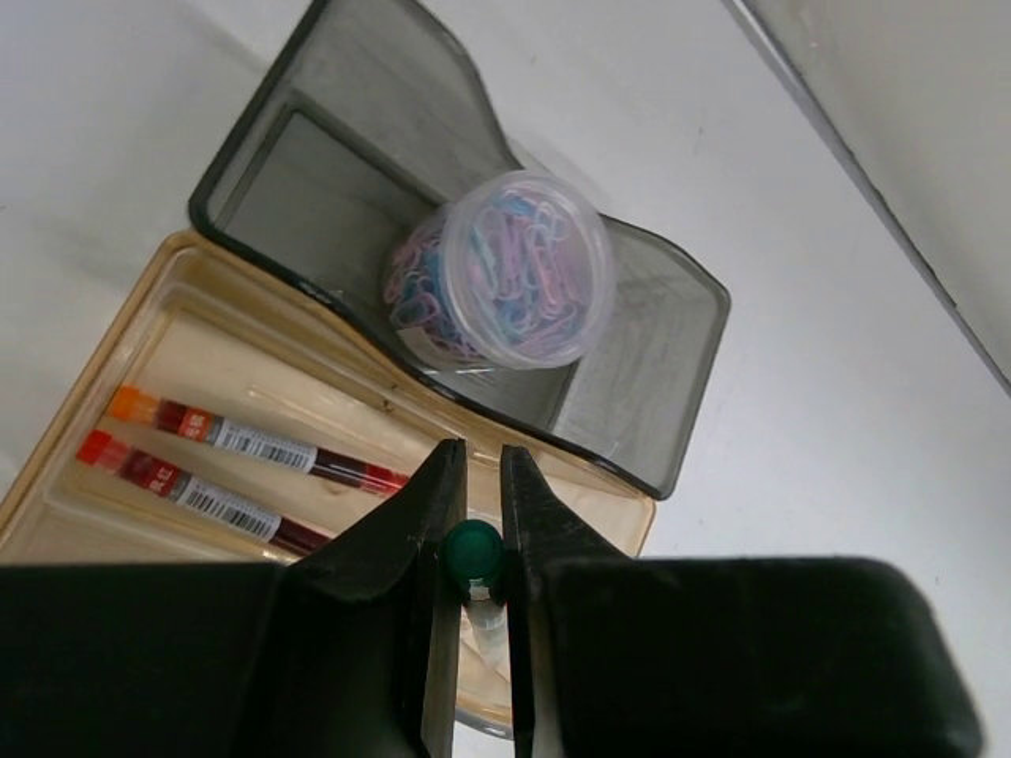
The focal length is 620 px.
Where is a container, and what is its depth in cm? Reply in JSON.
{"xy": [503, 280], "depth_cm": 18.4}
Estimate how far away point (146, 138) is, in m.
0.177
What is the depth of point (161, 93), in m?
0.178
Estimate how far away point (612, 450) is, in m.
0.227
